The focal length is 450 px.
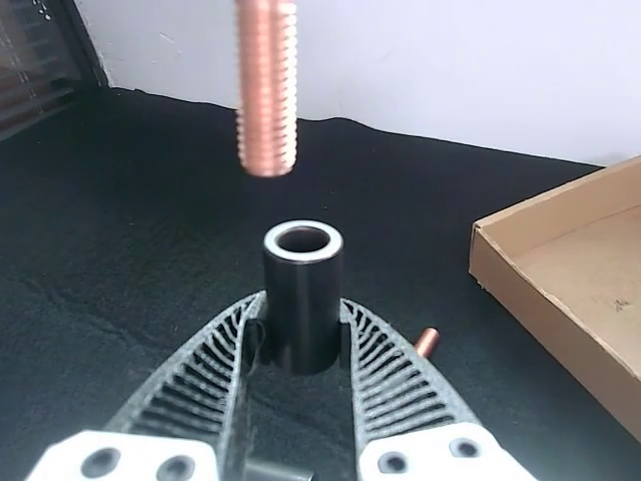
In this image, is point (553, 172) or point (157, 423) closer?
point (157, 423)

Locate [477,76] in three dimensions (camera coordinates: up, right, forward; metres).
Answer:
(0.135, 0.139, 0.392)

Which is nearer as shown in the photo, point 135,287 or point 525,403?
point 525,403

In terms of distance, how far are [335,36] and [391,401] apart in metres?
0.408

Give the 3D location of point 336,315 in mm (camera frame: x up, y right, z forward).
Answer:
(-21, 5, 120)

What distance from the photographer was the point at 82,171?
1.732 feet

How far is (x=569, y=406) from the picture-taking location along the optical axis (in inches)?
9.51

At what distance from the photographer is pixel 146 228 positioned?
1.388 ft

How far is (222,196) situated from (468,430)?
1.286 feet

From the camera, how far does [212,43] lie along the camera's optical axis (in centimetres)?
51.4

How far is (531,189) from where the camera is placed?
383 millimetres

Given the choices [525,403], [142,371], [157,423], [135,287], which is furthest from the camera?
[135,287]

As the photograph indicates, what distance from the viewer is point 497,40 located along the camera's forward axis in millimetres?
366

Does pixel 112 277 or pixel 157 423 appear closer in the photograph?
pixel 157 423

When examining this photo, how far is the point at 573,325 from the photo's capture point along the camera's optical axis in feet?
0.773

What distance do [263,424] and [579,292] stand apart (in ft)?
0.691

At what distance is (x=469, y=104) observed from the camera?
412 millimetres

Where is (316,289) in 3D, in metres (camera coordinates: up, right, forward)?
(-0.014, 0.000, 0.111)

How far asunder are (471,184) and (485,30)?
12.5 cm

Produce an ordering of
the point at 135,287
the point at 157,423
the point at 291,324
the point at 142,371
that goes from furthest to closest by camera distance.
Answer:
the point at 135,287
the point at 142,371
the point at 291,324
the point at 157,423

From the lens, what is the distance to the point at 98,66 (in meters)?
0.638

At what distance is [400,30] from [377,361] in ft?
1.203

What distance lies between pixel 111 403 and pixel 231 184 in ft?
0.780
